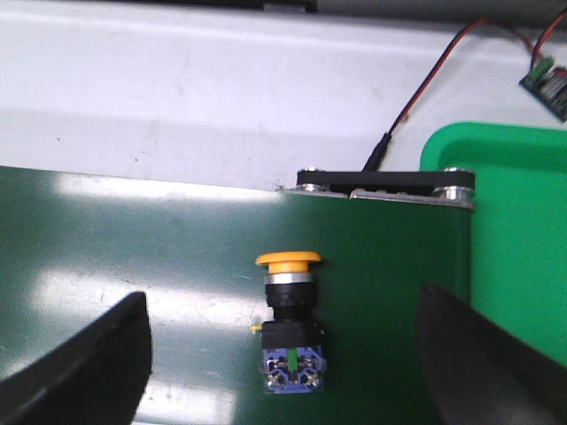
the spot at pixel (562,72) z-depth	35.8 cm.
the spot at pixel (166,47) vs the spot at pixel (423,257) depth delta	12.5 cm.
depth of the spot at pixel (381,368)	25.4 cm.
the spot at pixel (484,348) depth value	8.1 cm.
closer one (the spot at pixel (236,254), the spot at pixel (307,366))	The spot at pixel (307,366).
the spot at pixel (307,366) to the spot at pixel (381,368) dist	5.3 cm.
